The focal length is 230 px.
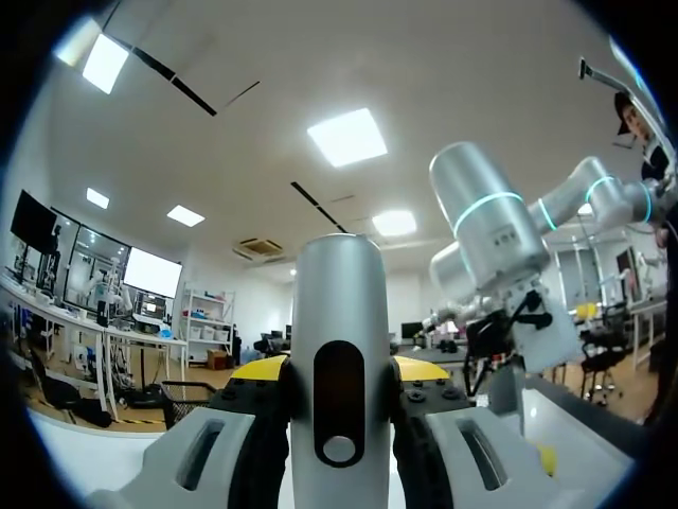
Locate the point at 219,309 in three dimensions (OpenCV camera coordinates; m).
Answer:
(-2.794, 1.042, 4.410)

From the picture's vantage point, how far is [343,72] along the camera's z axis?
1242 millimetres

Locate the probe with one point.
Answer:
[339,351]

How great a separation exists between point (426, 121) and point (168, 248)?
5.61 m

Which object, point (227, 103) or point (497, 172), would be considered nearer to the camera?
point (497, 172)

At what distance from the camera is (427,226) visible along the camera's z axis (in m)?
3.47

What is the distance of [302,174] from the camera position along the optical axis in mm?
2418

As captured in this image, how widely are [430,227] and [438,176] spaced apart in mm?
3521

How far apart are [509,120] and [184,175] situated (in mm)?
3688

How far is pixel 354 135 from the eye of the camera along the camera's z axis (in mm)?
1799

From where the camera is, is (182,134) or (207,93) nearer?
(207,93)

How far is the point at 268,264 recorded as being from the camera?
16.650 feet

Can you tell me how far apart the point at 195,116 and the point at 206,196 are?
1.41m

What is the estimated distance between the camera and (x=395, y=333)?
4.63 metres

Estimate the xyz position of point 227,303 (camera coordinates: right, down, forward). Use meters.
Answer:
(-2.664, 0.936, 4.555)

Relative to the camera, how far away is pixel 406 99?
1.45m

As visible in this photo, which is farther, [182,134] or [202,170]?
[202,170]

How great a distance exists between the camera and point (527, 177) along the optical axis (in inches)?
79.40
